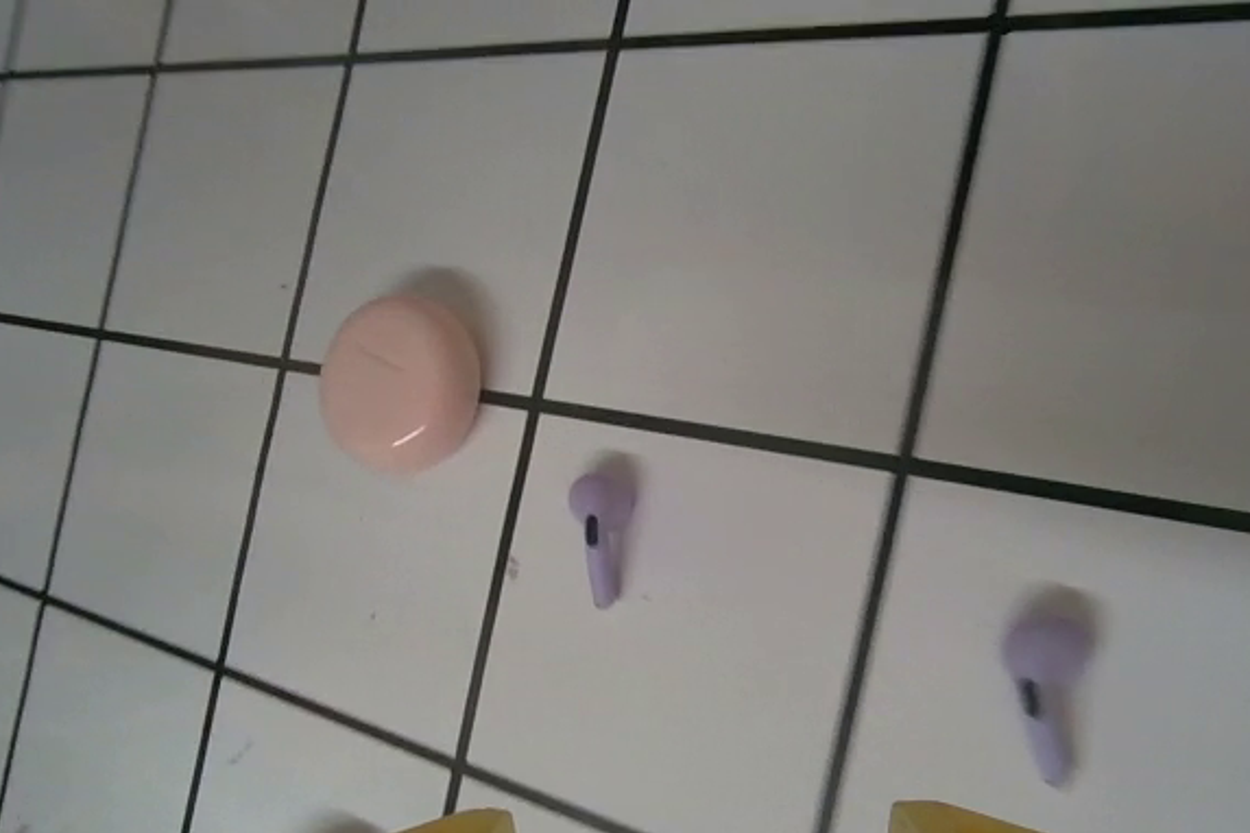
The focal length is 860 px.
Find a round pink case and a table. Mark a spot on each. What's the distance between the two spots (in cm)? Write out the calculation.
Round pink case: at (402, 382), depth ~ 22.9 cm
Table: at (749, 219), depth ~ 21.0 cm
Gap in the image plane ~ 9.8 cm
Depth gap = 22.9 - 21.0 = 1.9 cm
Straight-line distance = sqrt(gap in the image plane**2 + depth gap**2) = sqrt(9.8**2 + 1.9**2) = 10.0 cm
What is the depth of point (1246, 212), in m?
0.17
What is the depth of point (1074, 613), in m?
0.17
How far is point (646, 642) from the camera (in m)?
0.21
